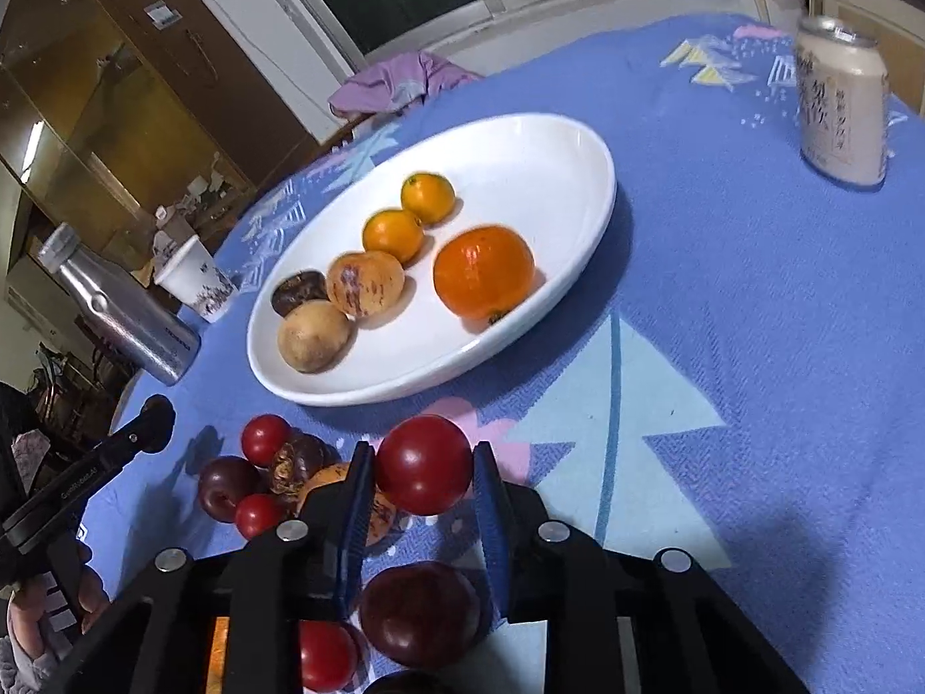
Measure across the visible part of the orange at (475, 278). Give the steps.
Actual span ≈ 4.4 cm
Opposite edges: (443, 303), (525, 242)
Span in pixels = √((525 - 443)² + (303 - 242)²) = 102 px
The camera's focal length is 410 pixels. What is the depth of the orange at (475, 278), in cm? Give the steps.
Distance from the camera = focal length × actual span / span in pixels = 410 × 4.4 / 102 = 17.7 cm
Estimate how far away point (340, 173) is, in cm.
49.0
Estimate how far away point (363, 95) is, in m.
0.98
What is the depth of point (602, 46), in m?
0.36
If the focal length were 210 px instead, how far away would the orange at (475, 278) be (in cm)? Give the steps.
Distance from the camera = focal length × actual span / span in pixels = 210 × 4.4 / 102 = 9.1 cm
